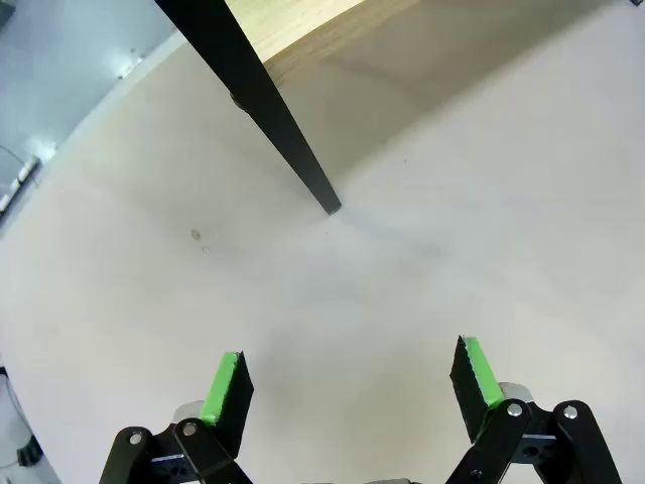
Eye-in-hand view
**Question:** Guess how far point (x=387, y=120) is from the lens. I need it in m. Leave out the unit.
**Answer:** 0.244

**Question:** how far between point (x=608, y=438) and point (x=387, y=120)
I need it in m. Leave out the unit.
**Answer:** 0.299

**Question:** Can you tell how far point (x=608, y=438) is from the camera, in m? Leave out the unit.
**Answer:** 0.191

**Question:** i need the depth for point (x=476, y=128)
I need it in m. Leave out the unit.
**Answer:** 0.234

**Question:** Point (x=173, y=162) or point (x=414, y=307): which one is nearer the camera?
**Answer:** point (x=414, y=307)

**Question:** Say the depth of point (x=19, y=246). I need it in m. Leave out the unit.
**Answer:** 0.291

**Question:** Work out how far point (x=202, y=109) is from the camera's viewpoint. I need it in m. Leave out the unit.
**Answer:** 0.268

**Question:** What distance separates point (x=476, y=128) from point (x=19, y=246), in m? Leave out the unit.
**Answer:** 0.440

